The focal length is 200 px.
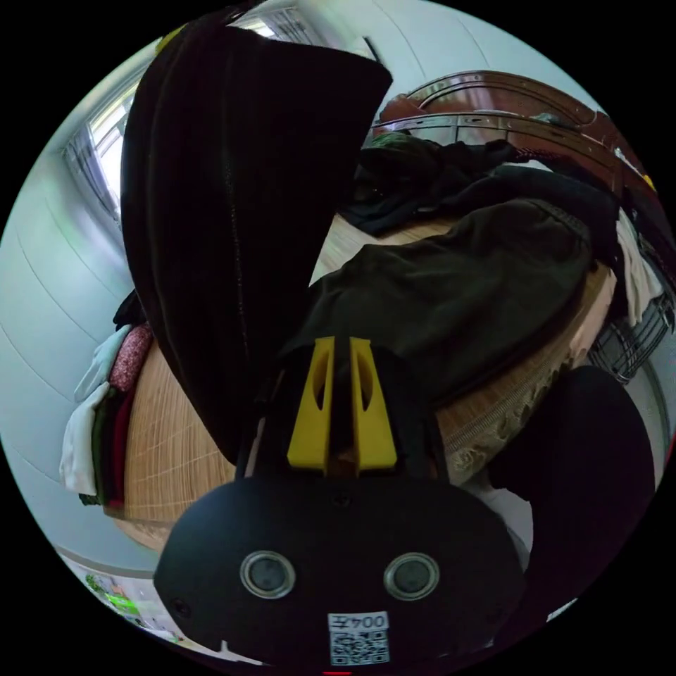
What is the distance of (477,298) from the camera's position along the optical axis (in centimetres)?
22.5

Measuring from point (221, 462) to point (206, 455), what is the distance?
0.04m

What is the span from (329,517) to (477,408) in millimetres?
211

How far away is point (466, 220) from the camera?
0.30 metres

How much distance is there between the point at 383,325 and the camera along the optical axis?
0.865ft

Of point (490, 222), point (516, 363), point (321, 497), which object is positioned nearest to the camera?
point (321, 497)

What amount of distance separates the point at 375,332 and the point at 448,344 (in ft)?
0.31

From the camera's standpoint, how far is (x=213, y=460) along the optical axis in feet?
0.82

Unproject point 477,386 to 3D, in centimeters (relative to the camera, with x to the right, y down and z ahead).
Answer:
(15.6, 4.7, 19.3)

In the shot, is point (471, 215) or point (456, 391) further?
point (471, 215)

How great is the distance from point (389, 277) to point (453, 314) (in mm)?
129

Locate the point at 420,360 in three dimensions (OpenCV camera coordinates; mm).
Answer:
(89, 16, 211)

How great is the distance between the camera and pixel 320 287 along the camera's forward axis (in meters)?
0.37

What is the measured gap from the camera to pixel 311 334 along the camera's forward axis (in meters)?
0.30

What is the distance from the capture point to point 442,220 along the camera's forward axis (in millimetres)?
427

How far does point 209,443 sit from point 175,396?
8.56 inches

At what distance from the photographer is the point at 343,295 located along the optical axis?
0.33 metres

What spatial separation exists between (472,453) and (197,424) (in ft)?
1.45

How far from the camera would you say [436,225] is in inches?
16.44

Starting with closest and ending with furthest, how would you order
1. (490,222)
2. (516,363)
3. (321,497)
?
(321,497), (516,363), (490,222)

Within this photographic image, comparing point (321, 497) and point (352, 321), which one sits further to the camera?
point (352, 321)

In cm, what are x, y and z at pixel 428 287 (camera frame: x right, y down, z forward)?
(12.6, -8.3, 26.4)
